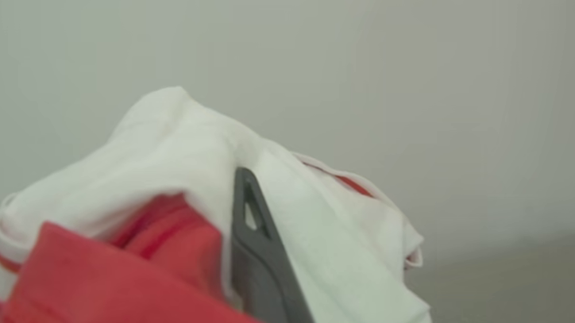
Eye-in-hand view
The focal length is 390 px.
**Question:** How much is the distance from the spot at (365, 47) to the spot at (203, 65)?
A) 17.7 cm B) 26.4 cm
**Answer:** B) 26.4 cm

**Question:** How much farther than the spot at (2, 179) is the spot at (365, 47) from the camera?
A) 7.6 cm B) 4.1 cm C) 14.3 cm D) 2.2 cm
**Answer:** C) 14.3 cm

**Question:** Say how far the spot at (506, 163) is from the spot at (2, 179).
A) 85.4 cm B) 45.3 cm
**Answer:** A) 85.4 cm

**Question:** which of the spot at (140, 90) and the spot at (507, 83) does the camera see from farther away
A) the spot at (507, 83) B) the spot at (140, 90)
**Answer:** A) the spot at (507, 83)

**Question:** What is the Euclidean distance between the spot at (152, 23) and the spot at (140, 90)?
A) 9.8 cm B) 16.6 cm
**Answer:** A) 9.8 cm

